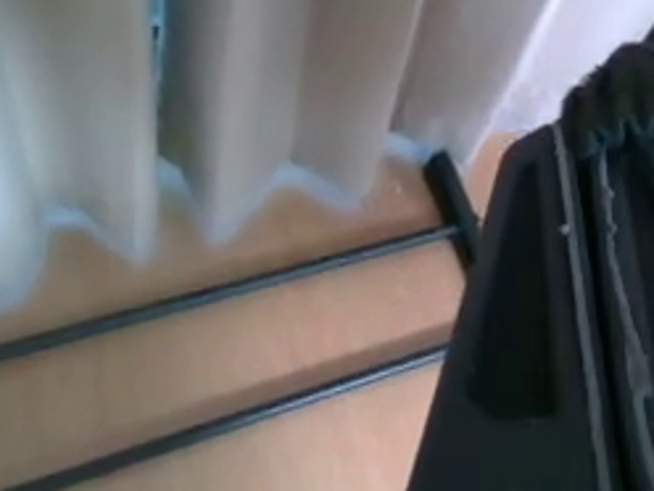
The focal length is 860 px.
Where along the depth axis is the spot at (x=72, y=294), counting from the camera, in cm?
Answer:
~118.4 centimeters.
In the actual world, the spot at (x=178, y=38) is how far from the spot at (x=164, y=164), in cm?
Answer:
~29.1 centimeters.
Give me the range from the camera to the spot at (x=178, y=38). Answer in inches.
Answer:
~34.7 inches.
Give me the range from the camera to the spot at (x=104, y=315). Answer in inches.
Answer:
~46.2 inches.
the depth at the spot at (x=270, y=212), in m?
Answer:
~1.264 meters.
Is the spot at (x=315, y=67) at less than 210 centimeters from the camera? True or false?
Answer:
True.
